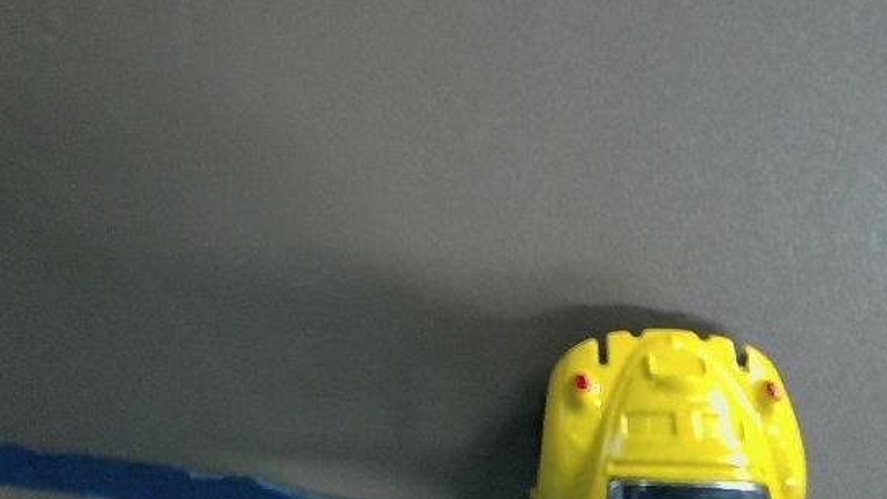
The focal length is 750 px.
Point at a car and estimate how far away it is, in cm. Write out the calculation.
Position in the image: (672, 473)
Edge pixels: (540, 456), (805, 456)
Size in pixels = 805 - 540 = 265 px
Actual size ≈ 4.6 cm
Distance = focal length * actual size / size in pixels = 750 * 4.6 / 265 = 13.0 cm
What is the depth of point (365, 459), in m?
0.153
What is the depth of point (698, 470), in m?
0.119
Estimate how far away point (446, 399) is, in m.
0.150
